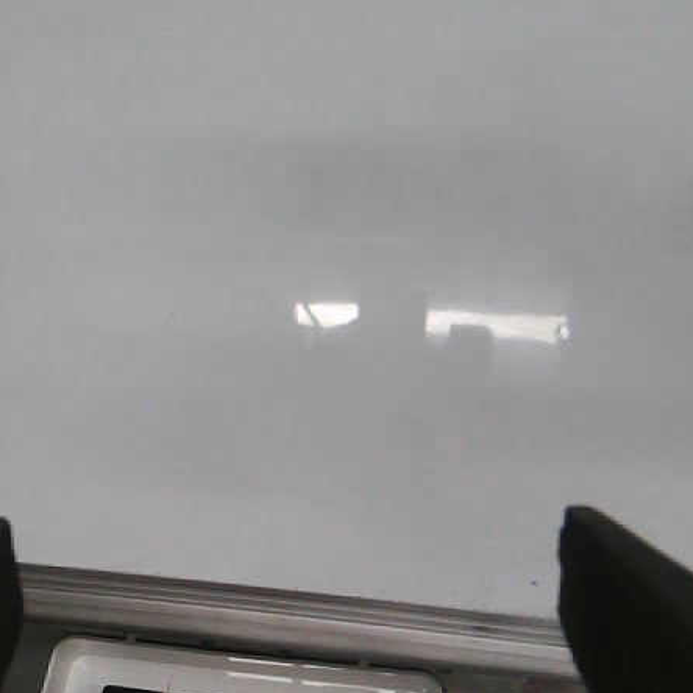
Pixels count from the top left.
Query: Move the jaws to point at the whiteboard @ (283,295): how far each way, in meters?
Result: left: 0.001 m, up: 0.004 m
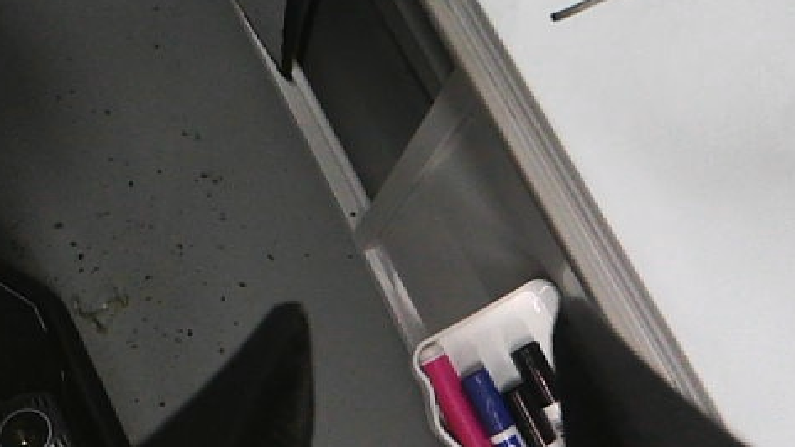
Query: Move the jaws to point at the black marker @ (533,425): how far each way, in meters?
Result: right: 0.049 m, down: 0.211 m
